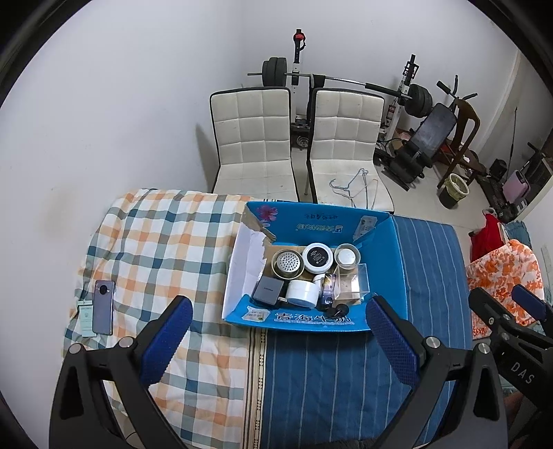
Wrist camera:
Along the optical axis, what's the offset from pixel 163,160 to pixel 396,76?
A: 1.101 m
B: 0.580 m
B
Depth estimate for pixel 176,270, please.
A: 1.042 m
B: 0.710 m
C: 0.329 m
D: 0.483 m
D
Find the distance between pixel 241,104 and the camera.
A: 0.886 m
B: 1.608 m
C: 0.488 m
A
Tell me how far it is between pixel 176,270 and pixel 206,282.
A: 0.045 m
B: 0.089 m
B
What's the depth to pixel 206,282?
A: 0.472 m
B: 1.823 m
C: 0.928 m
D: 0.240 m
A
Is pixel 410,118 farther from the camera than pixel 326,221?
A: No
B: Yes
B
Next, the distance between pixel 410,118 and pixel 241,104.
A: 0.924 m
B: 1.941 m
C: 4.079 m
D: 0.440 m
B
